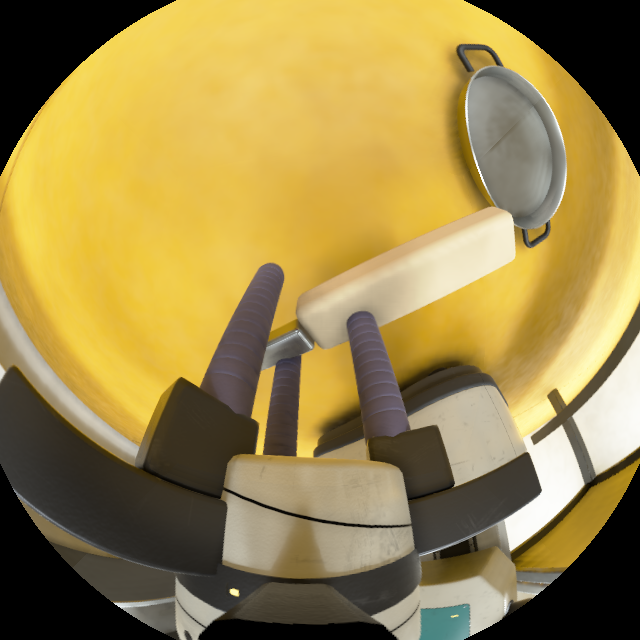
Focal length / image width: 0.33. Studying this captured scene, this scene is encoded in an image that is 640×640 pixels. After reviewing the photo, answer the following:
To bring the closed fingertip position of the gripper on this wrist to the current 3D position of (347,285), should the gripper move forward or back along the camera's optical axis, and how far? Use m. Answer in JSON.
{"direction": "back", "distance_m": 0.032}

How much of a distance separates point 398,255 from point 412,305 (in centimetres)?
3.0

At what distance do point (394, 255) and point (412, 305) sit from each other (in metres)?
0.030

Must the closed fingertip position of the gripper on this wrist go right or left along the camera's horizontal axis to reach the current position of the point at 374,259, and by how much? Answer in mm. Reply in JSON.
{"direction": "right", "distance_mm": 40}

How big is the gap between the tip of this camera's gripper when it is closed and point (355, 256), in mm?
126

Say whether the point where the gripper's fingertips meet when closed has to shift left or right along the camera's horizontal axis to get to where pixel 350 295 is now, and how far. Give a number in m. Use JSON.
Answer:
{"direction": "right", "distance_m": 0.025}

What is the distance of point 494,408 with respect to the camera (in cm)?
23.7

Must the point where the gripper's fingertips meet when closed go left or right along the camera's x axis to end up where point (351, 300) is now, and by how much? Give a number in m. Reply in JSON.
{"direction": "right", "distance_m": 0.026}

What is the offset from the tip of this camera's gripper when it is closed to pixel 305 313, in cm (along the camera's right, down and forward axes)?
(0.1, 0.6, -2.6)

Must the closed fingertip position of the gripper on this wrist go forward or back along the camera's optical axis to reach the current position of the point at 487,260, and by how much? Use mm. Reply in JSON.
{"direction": "back", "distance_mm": 47}

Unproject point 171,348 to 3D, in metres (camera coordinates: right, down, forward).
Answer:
(-0.275, 0.053, 0.322)

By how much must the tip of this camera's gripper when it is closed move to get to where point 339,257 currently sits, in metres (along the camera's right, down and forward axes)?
(0.032, -0.063, 0.096)

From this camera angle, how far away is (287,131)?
14.7 centimetres

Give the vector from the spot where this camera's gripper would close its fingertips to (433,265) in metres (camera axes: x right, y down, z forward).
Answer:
(0.069, -0.019, -0.043)

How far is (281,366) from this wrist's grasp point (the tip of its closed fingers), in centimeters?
4.3

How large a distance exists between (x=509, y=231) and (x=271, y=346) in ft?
0.535

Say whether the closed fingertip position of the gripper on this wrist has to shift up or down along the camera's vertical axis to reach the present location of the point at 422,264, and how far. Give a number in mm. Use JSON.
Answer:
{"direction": "up", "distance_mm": 19}

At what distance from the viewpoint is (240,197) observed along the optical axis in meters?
0.187

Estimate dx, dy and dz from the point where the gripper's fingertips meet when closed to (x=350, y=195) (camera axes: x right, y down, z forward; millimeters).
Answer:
(41, -120, 52)

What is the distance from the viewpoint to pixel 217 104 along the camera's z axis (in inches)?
4.55
